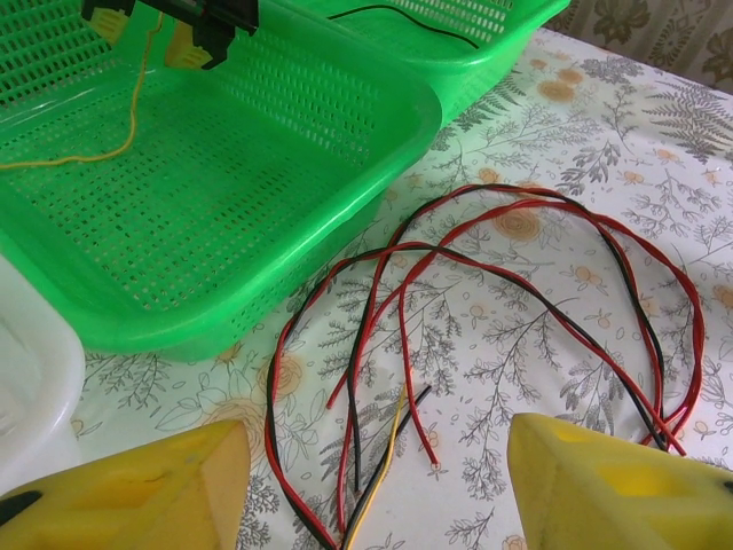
Input: Should the jaws be shifted right to match up with the green basket at (164, 246)?
Output: no
Input: How far left or right of the fingertips is the white basket at (41, 355)?
Output: left: 12.3 centimetres
Input: How far forward until the jaws are level with the green basket at (164, 246)?
Output: 22.8 centimetres
Input: Tell me whether the jaws would still fall short of the white basket at (41, 355) once pushed 3.6 centimetres along their axis.
Output: yes
